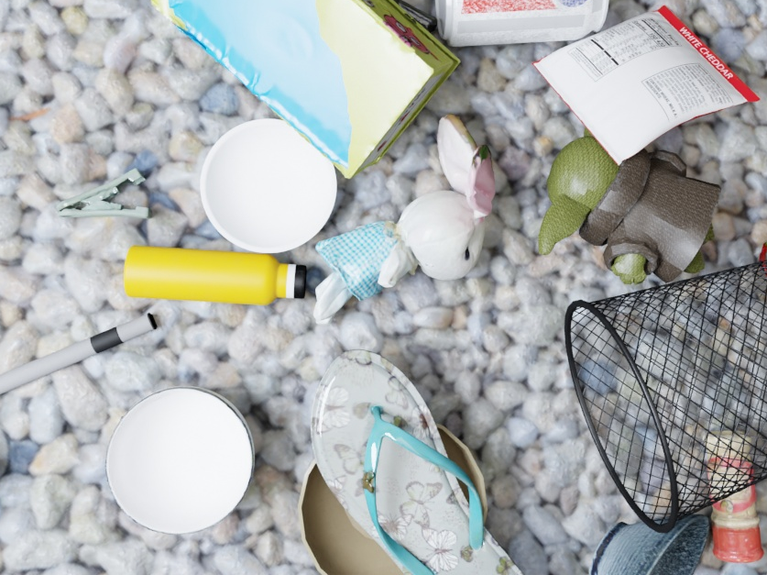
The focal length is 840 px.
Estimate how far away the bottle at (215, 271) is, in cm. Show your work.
Opposite edges: (123, 271), (305, 282)
Real size: about 15.2 cm
Size in pixels = sqrt((305 - 123)^2 + (282 - 271)^2) = 182 px
Depth = focal length * real size / size in pixels = 840 * 15.2 / 182 = 70.2 cm
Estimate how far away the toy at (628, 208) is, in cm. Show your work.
Opposite edges: (547, 194), (714, 233)
Real size: about 14.5 cm
Size in pixels = sqrt((714 - 547)^2 + (233 - 194)^2) = 171 px
Depth = focal length * real size / size in pixels = 840 * 14.5 / 171 = 71.2 cm
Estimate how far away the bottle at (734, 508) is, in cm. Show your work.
Opposite edges: (728, 430), (739, 562)
Real size: about 11.5 cm
Size in pixels = sqrt((739 - 728)^2 + (562 - 430)^2) = 132 px
Depth = focal length * real size / size in pixels = 840 * 11.5 / 132 = 73.2 cm
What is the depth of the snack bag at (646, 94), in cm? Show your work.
Opposite edges: (534, 63), (758, 99)
Real size: about 19.4 cm
Size in pixels = sqrt((758 - 534)^2 + (99 - 63)^2) = 227 px
Depth = focal length * real size / size in pixels = 840 * 19.4 / 227 = 71.8 cm
